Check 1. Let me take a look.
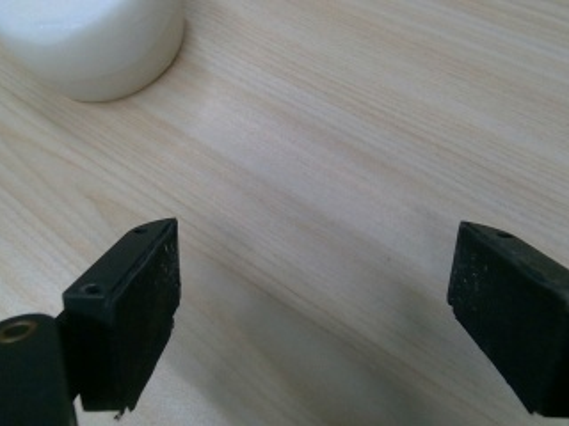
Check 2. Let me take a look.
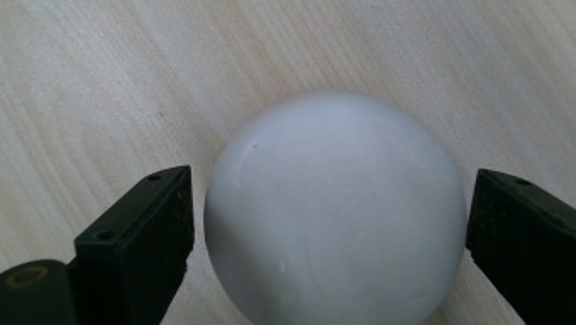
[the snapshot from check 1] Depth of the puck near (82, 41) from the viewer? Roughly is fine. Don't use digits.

twelve centimetres

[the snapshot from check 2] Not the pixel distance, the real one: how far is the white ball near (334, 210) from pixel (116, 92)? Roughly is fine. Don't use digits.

eight centimetres

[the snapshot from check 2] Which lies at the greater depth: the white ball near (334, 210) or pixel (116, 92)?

pixel (116, 92)

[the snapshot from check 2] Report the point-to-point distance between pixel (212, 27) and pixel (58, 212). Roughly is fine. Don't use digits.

eight centimetres

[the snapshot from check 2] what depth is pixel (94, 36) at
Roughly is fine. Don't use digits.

twelve centimetres

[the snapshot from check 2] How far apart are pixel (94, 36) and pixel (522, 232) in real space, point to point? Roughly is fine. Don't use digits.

thirteen centimetres

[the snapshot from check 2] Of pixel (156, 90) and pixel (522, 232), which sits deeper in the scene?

pixel (156, 90)

